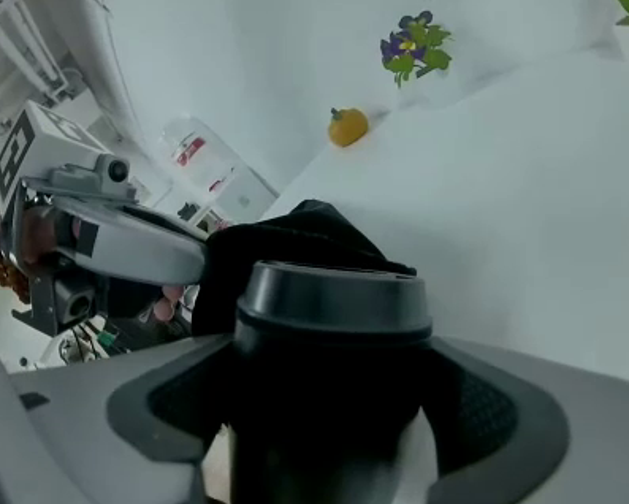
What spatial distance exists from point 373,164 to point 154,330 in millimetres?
973

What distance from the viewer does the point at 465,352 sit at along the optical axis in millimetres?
82

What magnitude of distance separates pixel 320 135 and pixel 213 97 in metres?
0.615

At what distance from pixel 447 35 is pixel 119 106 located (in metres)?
3.528

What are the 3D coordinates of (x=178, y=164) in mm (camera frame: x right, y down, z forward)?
(-790, -487, 1203)

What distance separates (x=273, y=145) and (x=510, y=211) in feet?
3.204

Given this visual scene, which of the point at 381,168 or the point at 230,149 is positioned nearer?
the point at 381,168

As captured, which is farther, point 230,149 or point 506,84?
point 230,149

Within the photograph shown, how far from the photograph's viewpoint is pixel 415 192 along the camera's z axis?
249 millimetres

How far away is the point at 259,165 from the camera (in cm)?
122.8

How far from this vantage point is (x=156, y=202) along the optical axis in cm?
434.7

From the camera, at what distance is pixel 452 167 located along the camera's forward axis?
9.12 inches

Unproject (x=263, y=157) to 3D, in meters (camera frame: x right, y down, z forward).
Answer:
(-0.257, -0.466, 1.113)

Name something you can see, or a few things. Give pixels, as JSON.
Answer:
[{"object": "hair dryer", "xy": [327, 303]}]

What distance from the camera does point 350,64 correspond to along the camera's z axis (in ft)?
1.435

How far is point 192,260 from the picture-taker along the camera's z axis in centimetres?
11.7

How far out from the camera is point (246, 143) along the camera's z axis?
43.43 inches

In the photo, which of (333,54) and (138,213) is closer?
(138,213)
